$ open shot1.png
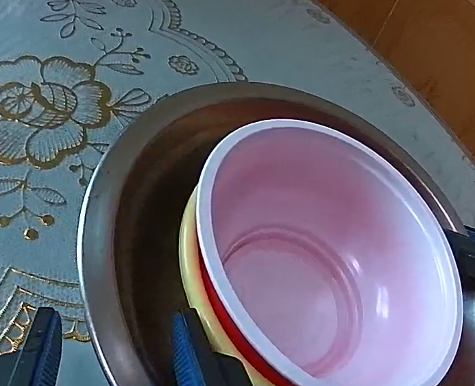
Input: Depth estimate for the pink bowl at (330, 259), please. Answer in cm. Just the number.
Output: 18.3
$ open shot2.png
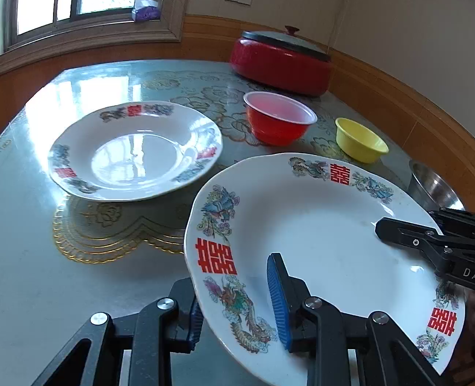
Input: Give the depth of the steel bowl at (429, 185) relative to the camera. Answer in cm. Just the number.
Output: 32.3
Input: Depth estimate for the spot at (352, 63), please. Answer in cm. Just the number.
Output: 127.8
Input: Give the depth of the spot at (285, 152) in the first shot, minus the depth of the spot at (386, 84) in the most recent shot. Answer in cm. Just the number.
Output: -91.0
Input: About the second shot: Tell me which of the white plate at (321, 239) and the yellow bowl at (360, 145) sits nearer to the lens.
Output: white plate
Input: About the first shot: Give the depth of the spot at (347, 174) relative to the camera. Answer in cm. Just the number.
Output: 17.4
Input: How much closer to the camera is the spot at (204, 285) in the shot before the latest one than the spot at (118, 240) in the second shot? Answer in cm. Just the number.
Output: 5.7
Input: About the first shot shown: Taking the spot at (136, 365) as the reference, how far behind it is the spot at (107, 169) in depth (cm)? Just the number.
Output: 3.5
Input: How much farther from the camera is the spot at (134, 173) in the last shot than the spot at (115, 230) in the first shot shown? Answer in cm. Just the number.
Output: 9.8
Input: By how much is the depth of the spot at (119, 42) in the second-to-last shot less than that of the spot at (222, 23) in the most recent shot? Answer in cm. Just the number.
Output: 82.5
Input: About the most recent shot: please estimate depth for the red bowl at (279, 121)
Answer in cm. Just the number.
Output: 28.5
